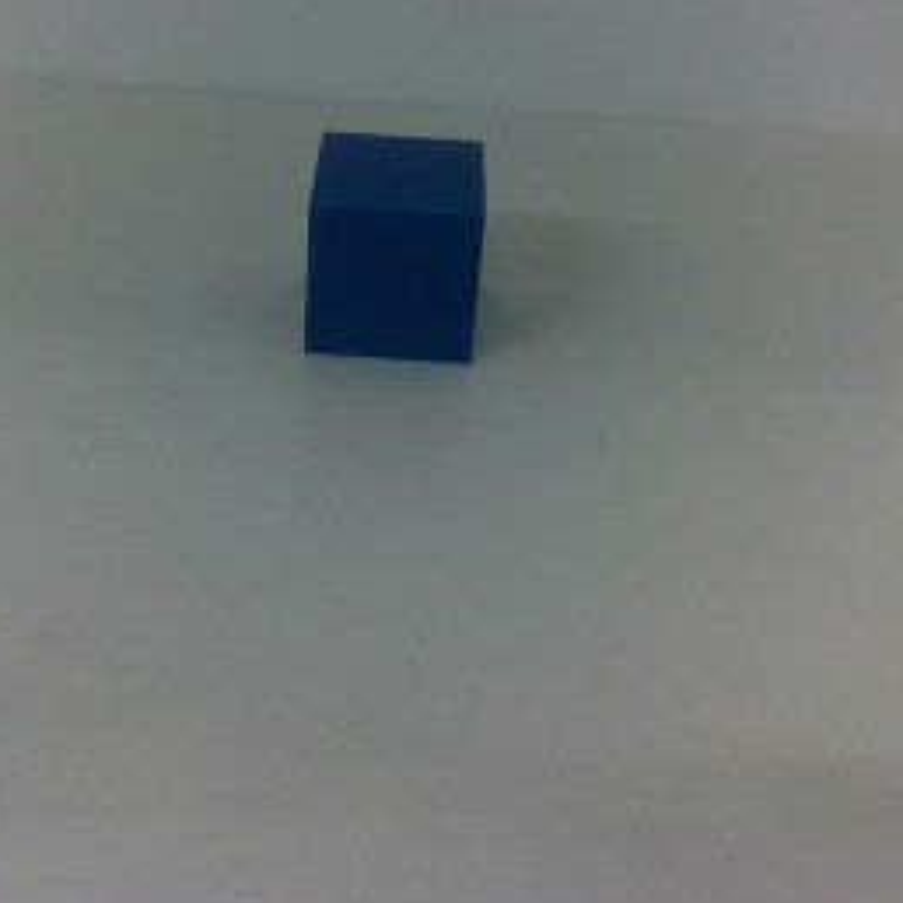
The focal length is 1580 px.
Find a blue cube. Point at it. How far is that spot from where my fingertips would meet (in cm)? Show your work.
Where the fingertips would meet: pixel (449, 721), depth ~ 11.9 cm
Blue cube: pixel (393, 267), depth ~ 46.0 cm
Ahead = object depth - fingertip depth = 46.0 - 11.9 = 34.1 cm
Right of the fingertips ~ 0.5 cm
Down from the fingertips ~ -4.0 cm
Total distance = sqrt(ahead**2 + right**2 + down**2) = sqrt(34.1**2 + 0.5**2 + (-4.0)**2) = 34.3 cm
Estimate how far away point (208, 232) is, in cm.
54.2
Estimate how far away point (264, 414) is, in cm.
44.8
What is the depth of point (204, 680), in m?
0.354
